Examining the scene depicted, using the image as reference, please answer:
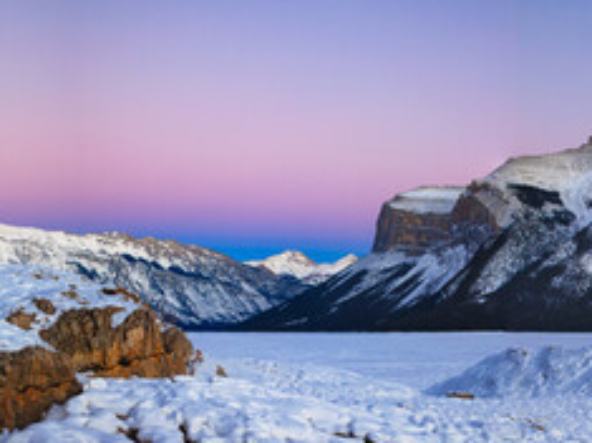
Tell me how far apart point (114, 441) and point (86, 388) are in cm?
220

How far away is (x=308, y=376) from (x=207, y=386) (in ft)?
52.9

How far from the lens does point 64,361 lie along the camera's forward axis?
1594cm

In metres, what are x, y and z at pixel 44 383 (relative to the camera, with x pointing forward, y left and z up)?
(15.50, 3.94, -2.61)

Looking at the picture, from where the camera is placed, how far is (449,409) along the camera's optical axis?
21.8 meters

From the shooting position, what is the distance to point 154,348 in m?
19.7

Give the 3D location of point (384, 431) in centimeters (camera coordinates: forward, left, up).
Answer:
(1652, -162, -380)

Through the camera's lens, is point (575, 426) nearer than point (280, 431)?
No

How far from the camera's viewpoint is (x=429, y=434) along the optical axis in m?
17.0

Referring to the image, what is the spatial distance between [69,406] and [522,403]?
1583 cm

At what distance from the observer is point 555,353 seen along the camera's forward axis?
35.6 m

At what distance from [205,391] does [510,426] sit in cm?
653

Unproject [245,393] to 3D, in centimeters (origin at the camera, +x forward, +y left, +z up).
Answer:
(1766, 89, -326)

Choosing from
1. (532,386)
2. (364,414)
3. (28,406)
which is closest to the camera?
(28,406)

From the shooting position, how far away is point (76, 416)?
1491cm

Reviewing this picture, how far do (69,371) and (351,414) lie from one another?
16.4 feet

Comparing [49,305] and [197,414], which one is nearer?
[197,414]

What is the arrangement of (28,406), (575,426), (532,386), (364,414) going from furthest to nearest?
(532,386), (575,426), (364,414), (28,406)

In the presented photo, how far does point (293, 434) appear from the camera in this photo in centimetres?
1518

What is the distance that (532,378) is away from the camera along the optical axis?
3372 centimetres

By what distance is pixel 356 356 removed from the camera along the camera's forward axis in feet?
245

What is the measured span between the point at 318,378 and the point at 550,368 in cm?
898

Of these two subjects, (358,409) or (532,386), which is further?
(532,386)
